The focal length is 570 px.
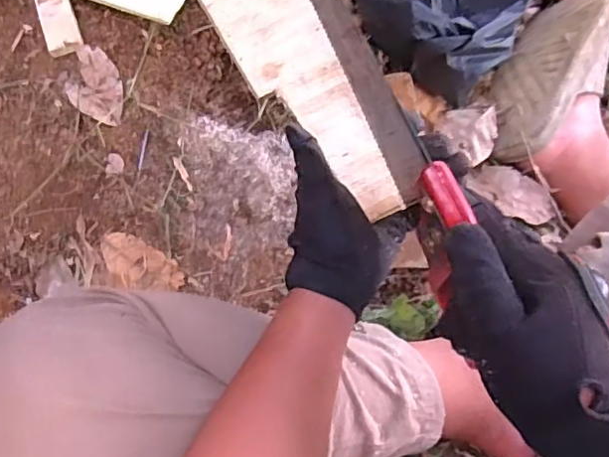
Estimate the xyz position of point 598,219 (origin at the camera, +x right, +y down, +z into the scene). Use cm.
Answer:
(32.4, -0.9, 69.3)

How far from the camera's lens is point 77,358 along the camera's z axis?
0.383 metres

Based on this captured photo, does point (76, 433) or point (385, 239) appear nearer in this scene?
point (76, 433)

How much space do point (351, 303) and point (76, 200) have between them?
0.334 meters

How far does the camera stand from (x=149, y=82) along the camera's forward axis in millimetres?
638

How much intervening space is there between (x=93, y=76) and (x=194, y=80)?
0.115m

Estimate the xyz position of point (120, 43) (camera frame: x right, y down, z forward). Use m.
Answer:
(-0.216, -0.217, 0.645)

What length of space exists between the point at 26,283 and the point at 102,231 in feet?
0.320

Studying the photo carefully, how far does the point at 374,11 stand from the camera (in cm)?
69.0

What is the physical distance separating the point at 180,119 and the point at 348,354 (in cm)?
32.2

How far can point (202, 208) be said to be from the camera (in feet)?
2.019

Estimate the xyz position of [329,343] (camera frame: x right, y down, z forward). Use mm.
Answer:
(16, 83, 413)

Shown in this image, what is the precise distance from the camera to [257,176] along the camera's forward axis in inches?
24.54

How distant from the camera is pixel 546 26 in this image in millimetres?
805

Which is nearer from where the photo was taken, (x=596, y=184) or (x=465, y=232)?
(x=465, y=232)

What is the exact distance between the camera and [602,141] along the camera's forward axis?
2.470ft

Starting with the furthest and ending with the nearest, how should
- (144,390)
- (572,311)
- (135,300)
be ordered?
(135,300)
(144,390)
(572,311)

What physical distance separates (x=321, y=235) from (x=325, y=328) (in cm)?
7.0

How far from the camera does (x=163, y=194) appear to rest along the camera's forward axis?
2.000 feet

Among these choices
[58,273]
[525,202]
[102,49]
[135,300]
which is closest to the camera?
[135,300]

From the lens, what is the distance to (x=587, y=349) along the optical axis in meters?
0.326

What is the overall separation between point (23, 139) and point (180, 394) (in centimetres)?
37.8

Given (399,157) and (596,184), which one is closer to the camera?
(399,157)
